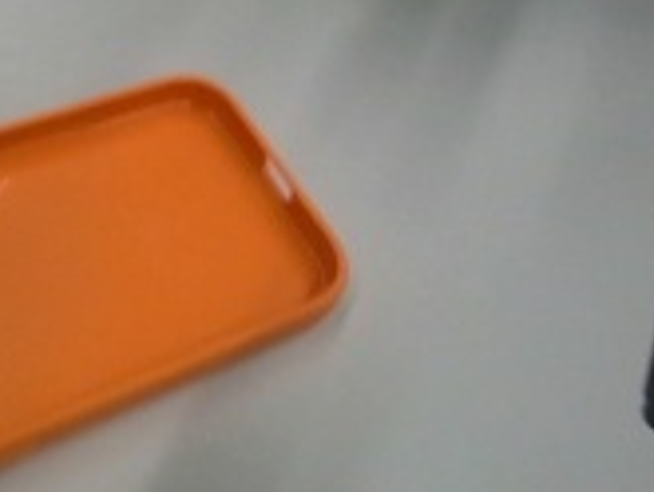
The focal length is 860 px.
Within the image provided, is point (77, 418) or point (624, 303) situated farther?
point (624, 303)

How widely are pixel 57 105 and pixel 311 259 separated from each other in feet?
0.26

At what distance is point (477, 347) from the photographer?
8.62 inches

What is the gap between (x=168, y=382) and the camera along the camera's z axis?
18.7 centimetres

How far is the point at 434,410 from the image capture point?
20.6cm

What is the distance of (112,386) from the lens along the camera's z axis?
0.18 metres

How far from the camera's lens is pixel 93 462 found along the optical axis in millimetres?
175

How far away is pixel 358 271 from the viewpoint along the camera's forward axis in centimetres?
22.0

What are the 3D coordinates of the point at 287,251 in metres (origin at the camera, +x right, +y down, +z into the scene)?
(-0.011, 0.001, 0.216)

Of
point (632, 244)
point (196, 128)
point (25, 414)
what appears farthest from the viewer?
point (632, 244)

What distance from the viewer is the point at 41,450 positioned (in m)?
0.17

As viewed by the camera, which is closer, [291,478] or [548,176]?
[291,478]

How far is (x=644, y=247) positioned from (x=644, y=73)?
0.07 m

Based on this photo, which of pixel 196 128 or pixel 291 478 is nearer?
pixel 291 478

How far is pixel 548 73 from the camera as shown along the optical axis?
0.925 feet

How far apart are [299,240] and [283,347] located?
0.03 metres

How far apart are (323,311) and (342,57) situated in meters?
0.09

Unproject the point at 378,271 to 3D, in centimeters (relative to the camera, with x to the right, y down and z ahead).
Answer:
(1.1, 0.6, 22.2)

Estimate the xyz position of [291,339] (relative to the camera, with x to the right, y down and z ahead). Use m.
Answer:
(-0.009, 0.022, 0.204)

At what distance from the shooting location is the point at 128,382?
0.593ft

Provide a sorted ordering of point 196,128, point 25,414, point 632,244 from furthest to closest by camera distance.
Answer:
point 632,244
point 196,128
point 25,414

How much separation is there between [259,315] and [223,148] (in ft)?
0.16

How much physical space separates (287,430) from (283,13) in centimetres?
13.3
